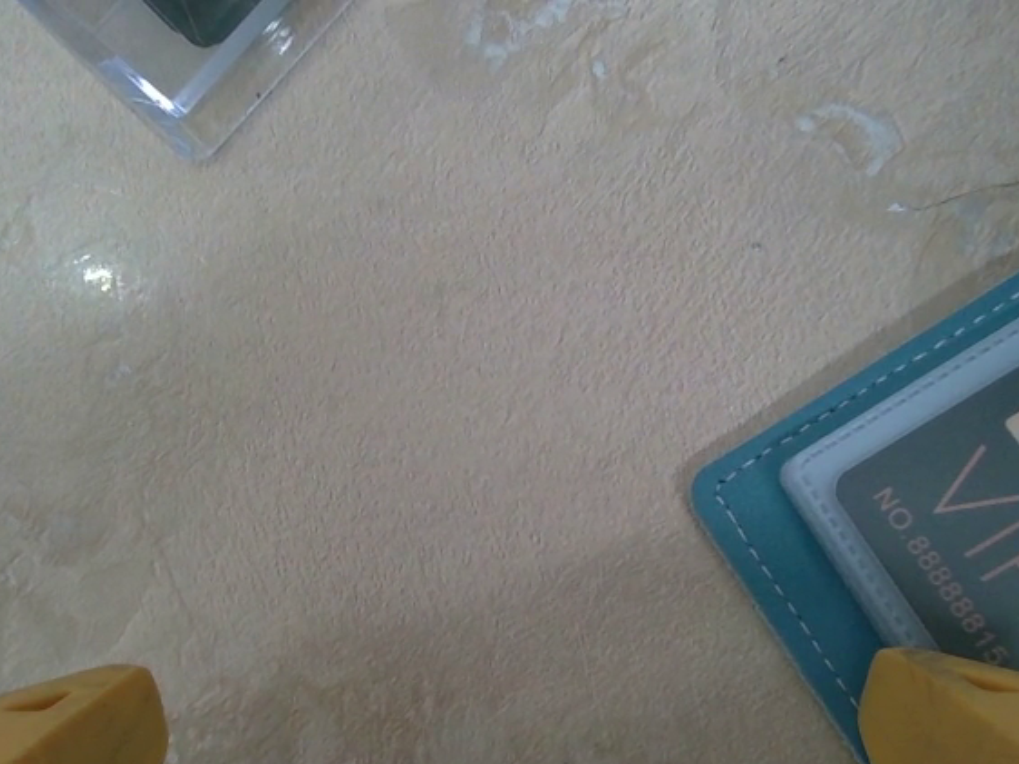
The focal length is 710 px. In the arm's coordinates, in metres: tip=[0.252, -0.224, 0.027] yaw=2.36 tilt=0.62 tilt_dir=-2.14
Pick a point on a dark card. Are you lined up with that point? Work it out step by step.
Dark card: at (967, 509)
Going straight down, the gripper lands at: (516, 672)
Gap right in the image ≈ 0.059 m
Gap up in the image ≈ 0.024 m
Image right, in the arm's axes = (cos(yaw), sin(yaw)) = (cos(2.36), sin(2.36)) = (-0.710, 0.704)
Image up, in the arm's axes = (-sin(yaw), cos(yaw)) = (-0.704, -0.710)
Move = gap right × image right + gap up × image up = 0.059 × (-0.710, 0.704) + 0.024 × (-0.704, -0.710) = (-0.059, 0.024) m
Goal = tip + move = (0.252, -0.224) + (-0.059, 0.024) = (0.193, -0.200) m
Distance to move = √((-0.059)² + 0.024²) = 0.064 m
Lined up (within 0.02 m)? 0.064 ≥ 0.02, so no
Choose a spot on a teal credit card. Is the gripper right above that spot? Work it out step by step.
Teal credit card: at (907, 512)
Going straight down, the gripper lands at: (516, 672)
Gap right in the image ≈ 0.052 m
Gap up in the image ≈ 0.024 m
Image right, in the arm's axes = (cos(yaw), sin(yaw)) = (cos(2.36), sin(2.36)) = (-0.710, 0.704)
Image up, in the arm's axes = (-sin(yaw), cos(yaw)) = (-0.704, -0.710)
Move = gap right × image right + gap up × image up = 0.052 × (-0.710, 0.704) + 0.024 × (-0.704, -0.710) = (-0.054, 0.020) m
Goal = tip + move = (0.252, -0.224) + (-0.054, 0.020) = (0.198, -0.204) m
Distance to move = √((-0.054)² + 0.020²) = 0.058 m
Lined up (within 0.02 m)? 0.058 ≥ 0.02, so no
